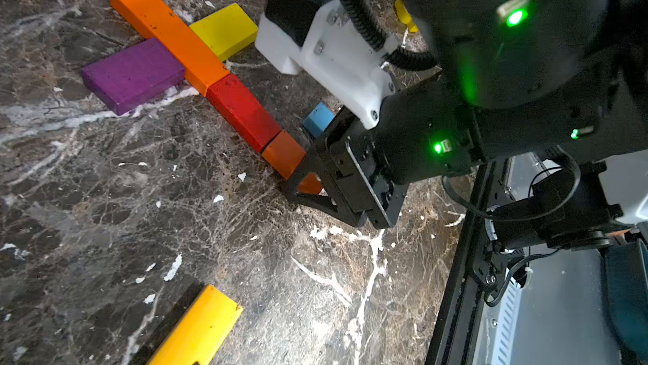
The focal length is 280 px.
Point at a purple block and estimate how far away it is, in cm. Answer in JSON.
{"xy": [131, 76], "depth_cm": 19.5}
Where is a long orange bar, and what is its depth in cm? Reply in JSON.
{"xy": [137, 2], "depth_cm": 21.1}
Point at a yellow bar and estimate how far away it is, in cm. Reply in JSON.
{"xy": [191, 345], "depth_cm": 17.3}
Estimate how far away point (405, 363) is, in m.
0.28
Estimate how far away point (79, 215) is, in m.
0.17
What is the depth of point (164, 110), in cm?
21.6
